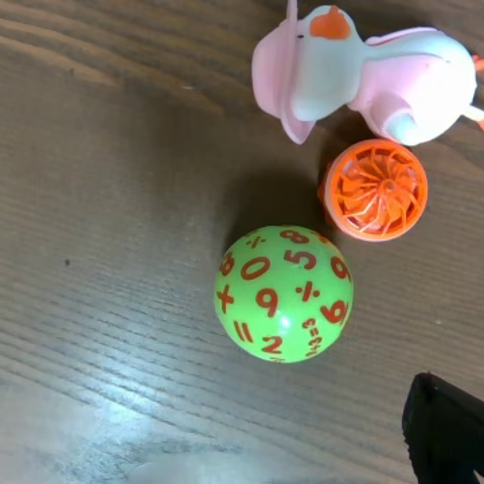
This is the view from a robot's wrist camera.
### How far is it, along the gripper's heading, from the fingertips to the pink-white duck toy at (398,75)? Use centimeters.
~13.9 cm.

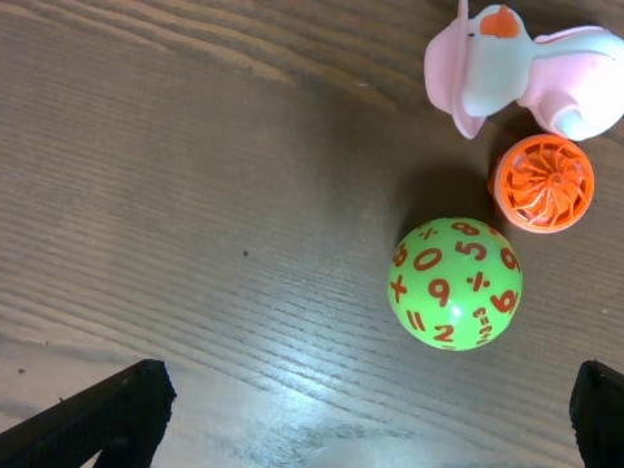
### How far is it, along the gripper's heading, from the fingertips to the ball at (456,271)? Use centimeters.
~8.7 cm.

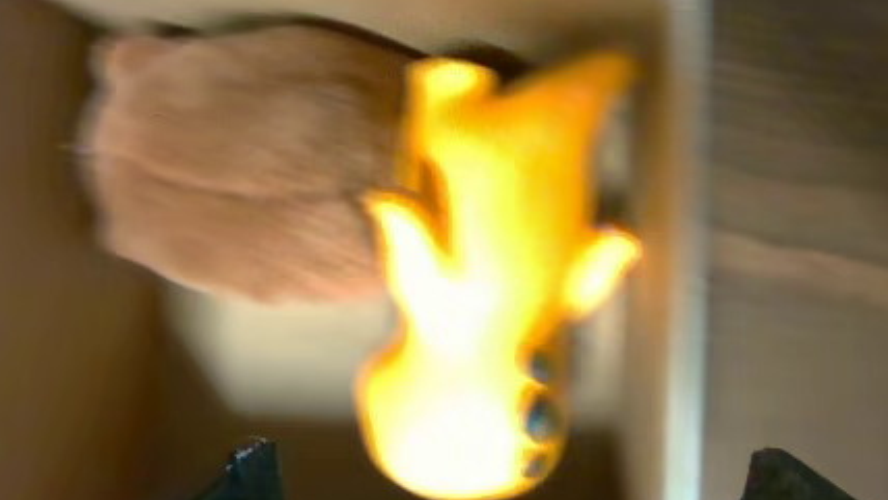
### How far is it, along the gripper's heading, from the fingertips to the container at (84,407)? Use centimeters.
~12.2 cm.

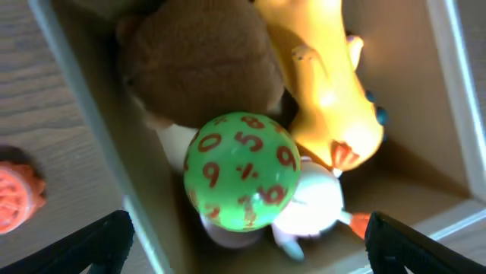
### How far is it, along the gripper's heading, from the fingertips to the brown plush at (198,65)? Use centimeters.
~6.3 cm.

